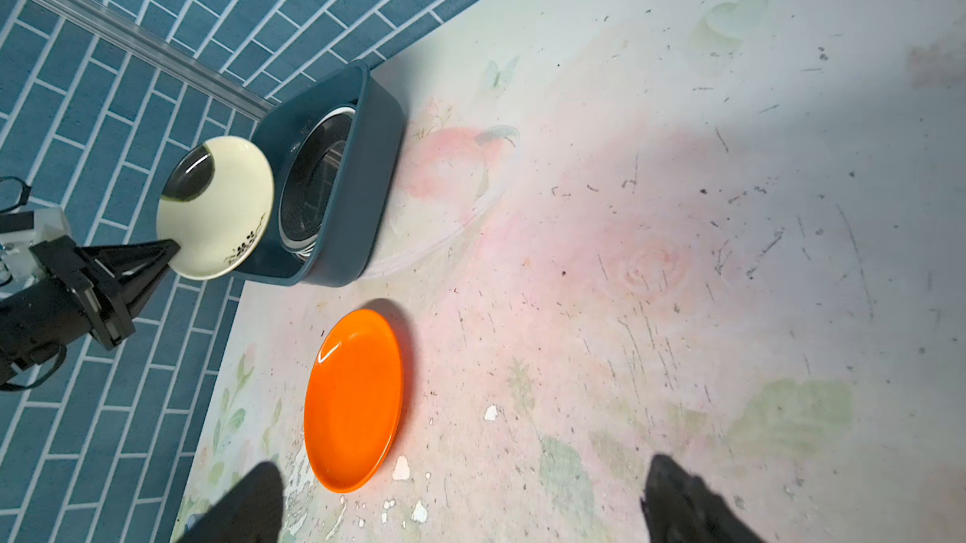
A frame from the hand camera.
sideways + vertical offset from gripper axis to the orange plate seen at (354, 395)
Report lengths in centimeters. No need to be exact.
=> 10 centimeters left, 21 centimeters down
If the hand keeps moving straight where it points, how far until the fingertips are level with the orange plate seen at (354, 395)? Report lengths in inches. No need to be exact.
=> 9 inches
